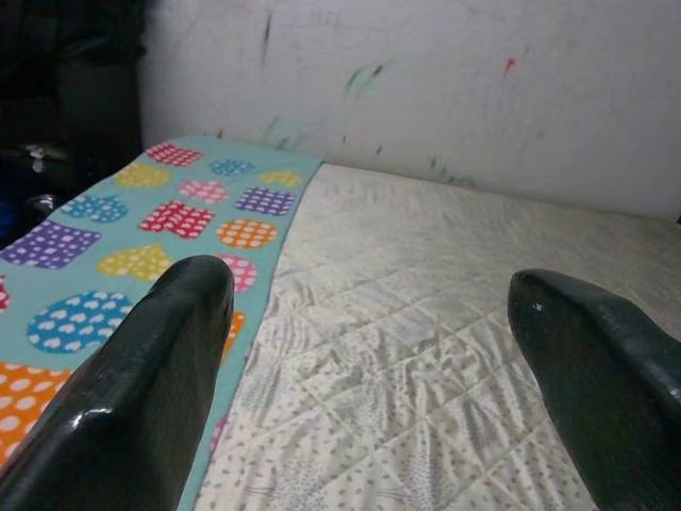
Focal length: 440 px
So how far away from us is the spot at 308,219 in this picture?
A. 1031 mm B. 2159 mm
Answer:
A. 1031 mm
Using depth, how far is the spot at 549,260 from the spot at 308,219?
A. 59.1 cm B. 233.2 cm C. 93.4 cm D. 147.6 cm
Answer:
A. 59.1 cm
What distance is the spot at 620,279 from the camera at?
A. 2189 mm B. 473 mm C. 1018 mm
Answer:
C. 1018 mm
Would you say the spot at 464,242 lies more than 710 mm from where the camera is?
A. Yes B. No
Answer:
A. Yes
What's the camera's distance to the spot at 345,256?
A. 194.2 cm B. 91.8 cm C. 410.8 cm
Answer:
B. 91.8 cm
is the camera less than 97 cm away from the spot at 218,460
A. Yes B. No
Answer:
A. Yes
